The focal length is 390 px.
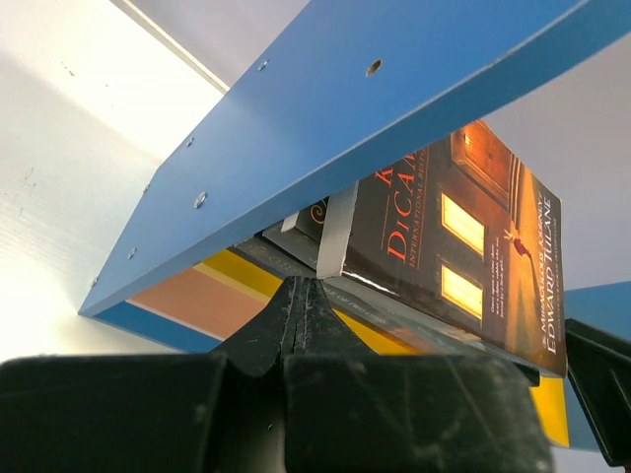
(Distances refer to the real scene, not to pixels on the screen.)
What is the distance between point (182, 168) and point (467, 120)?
0.929ft

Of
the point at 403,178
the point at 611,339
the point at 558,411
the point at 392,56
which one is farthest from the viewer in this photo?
the point at 558,411

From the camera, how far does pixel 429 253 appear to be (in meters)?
0.18

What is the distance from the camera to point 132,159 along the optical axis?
48.1cm

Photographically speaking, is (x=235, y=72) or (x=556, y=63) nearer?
(x=556, y=63)

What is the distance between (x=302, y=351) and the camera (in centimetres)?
7.9

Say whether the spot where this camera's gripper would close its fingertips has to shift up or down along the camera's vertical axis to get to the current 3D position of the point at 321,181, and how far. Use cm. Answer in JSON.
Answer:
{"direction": "up", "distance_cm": 3.6}

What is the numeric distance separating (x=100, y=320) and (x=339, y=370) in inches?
17.48

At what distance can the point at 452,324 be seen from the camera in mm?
178

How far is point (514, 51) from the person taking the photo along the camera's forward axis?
7.9cm

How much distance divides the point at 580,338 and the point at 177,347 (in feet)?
1.29

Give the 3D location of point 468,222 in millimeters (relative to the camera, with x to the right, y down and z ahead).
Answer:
(79, -11, 203)

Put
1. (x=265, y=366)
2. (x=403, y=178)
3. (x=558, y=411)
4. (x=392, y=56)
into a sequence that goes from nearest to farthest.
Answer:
1. (x=265, y=366)
2. (x=392, y=56)
3. (x=403, y=178)
4. (x=558, y=411)

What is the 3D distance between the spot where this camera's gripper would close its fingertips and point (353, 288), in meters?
0.02

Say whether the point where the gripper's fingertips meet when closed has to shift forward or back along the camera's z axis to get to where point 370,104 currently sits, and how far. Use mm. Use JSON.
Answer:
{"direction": "back", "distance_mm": 34}

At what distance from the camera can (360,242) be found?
0.15 metres

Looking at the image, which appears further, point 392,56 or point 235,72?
point 235,72

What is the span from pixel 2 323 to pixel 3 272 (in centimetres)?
4.9

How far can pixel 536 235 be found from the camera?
0.25 m

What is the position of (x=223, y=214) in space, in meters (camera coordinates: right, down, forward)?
(-0.043, -0.013, 0.176)

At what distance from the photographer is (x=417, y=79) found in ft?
0.34

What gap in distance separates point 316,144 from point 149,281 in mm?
178

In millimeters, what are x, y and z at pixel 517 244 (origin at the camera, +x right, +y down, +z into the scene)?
(119, 2, 230)

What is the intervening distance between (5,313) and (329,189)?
0.39 meters

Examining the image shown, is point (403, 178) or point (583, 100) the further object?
point (583, 100)

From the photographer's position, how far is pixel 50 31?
455 millimetres

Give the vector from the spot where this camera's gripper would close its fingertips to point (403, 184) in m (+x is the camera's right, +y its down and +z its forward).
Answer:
(0.044, -0.042, 0.025)
